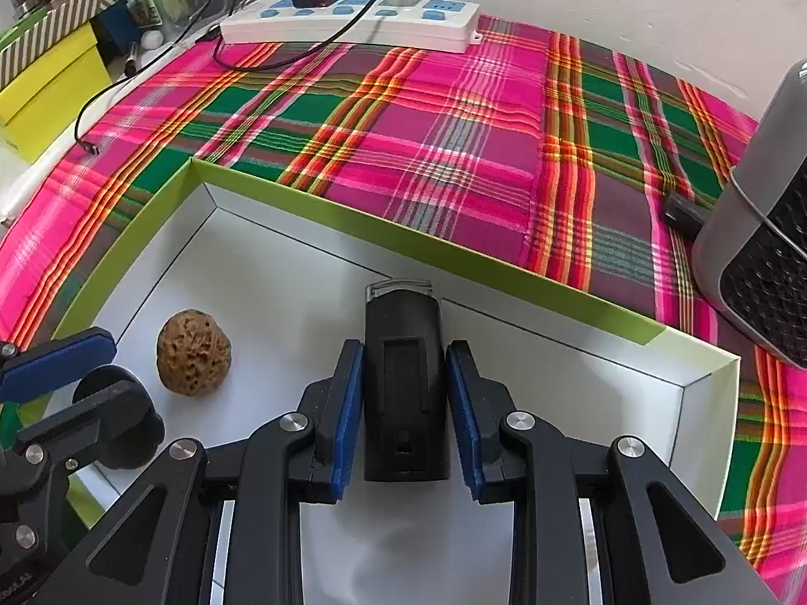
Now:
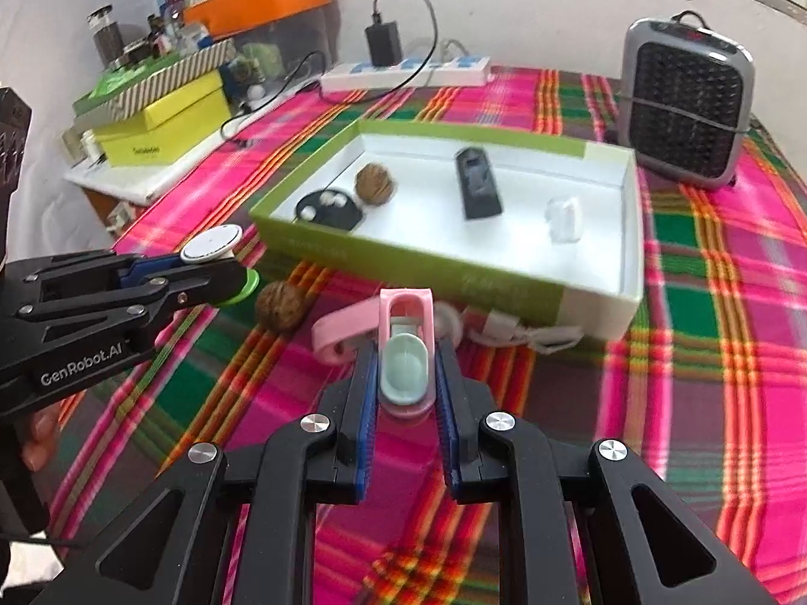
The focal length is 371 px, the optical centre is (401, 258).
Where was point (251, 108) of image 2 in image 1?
[135, 69]
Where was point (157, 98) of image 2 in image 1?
[8, 82]
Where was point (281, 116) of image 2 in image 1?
[152, 91]
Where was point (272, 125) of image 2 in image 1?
[136, 109]
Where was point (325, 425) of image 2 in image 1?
on the gripper
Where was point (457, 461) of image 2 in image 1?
on the gripper
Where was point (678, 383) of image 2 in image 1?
out of view
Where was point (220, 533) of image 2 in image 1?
on the gripper
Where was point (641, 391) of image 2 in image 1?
out of view
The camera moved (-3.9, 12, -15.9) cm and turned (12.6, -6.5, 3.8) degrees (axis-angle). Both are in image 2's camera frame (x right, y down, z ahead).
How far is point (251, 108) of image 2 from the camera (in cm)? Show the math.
In image 1: (135, 69)
Lens distortion: too large to triangulate
Depth by eye ≈ 54.0 cm
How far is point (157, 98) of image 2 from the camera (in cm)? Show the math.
In image 1: (8, 82)
Lens distortion: too large to triangulate
Depth by eye ≈ 39.7 cm
